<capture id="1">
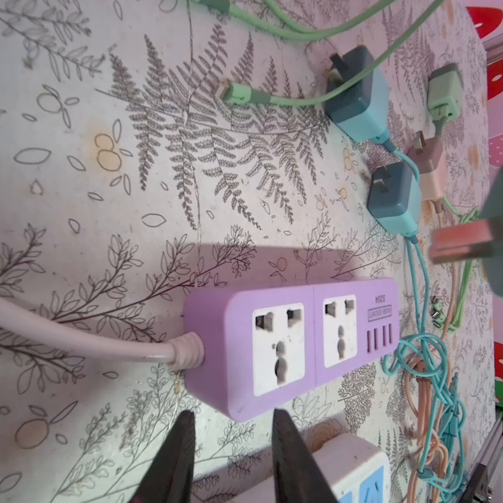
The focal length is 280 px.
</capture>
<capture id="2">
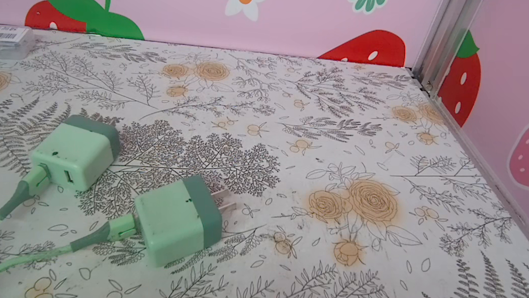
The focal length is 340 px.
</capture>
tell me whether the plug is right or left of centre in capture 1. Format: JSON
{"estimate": "right"}
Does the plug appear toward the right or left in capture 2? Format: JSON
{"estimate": "left"}
